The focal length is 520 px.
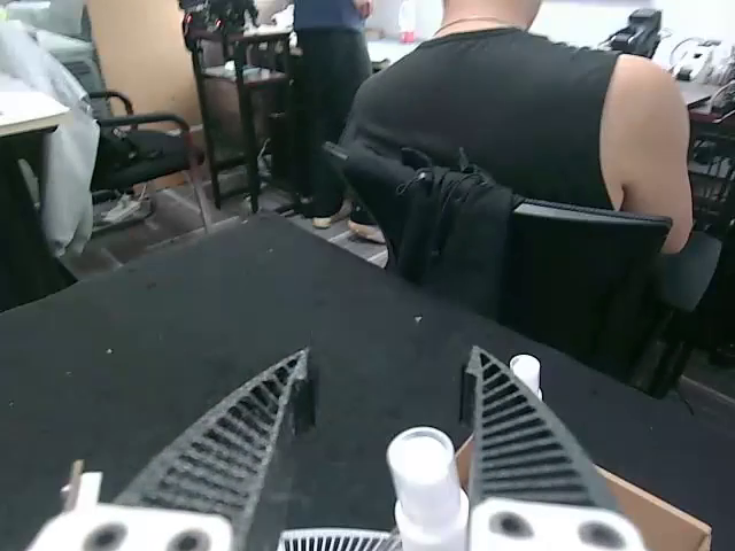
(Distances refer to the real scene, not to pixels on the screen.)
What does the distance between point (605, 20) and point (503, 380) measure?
203.3 cm

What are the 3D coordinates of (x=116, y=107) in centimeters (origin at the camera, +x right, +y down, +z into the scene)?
(-94.8, -64.9, 206.2)

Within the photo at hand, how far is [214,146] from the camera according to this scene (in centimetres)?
232.7

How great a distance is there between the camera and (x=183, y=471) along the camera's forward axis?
0.088 meters

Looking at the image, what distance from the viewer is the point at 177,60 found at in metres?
2.258

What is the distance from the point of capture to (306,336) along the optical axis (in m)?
0.520

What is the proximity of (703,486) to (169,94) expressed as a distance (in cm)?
239.0

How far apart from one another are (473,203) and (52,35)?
2143 millimetres

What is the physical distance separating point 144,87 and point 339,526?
2.284 metres

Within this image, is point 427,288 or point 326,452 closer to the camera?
point 326,452

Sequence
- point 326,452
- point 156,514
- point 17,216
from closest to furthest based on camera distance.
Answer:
point 156,514 → point 326,452 → point 17,216

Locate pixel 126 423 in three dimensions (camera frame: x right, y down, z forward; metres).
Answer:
(-0.195, 0.126, 0.442)

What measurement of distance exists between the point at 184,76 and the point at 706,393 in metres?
2.232

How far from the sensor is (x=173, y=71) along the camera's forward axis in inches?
89.47

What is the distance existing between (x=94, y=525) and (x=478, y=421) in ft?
0.212

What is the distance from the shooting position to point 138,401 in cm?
46.1

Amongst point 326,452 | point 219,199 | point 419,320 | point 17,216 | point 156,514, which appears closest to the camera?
point 156,514

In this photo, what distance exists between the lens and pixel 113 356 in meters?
0.508

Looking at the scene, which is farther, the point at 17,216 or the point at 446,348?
the point at 17,216

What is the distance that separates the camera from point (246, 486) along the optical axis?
0.086 m

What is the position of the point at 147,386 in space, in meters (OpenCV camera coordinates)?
(-0.190, 0.102, 0.474)

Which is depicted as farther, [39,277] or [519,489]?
[39,277]

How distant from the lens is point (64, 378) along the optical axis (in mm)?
486
